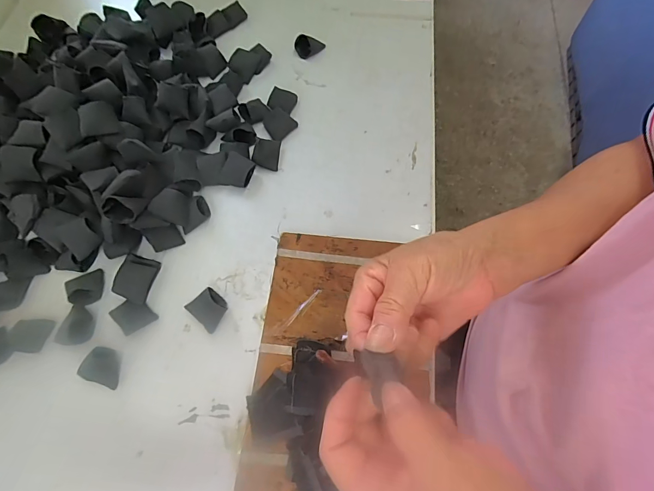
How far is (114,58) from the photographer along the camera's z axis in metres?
0.495

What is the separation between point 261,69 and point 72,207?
0.314 m

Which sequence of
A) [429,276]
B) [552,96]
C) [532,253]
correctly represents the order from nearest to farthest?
[429,276]
[532,253]
[552,96]

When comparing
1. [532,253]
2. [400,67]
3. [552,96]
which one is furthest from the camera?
[552,96]

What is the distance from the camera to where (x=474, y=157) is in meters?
1.383

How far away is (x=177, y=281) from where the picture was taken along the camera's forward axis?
42.7cm

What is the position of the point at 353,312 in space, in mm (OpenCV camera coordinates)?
(17, 42, 224)

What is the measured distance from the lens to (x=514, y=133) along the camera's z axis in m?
1.401

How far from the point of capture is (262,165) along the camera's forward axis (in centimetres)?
47.5

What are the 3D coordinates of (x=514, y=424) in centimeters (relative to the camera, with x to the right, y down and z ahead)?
(16.1, 15.4, 30.1)

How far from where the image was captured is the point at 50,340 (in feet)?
1.333

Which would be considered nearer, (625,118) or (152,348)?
(152,348)

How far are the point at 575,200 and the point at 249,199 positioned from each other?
35.1cm

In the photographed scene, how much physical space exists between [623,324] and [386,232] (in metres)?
0.250

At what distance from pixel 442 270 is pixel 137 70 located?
0.490m

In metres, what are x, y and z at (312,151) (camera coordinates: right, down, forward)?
(-0.018, -0.125, 0.491)

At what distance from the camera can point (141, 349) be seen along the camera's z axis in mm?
402

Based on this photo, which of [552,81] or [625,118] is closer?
[625,118]

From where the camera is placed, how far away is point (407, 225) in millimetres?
443

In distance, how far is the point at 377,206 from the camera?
449 mm

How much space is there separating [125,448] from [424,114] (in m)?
0.534

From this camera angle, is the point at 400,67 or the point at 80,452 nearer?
the point at 80,452

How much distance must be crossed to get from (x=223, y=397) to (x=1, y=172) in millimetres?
365
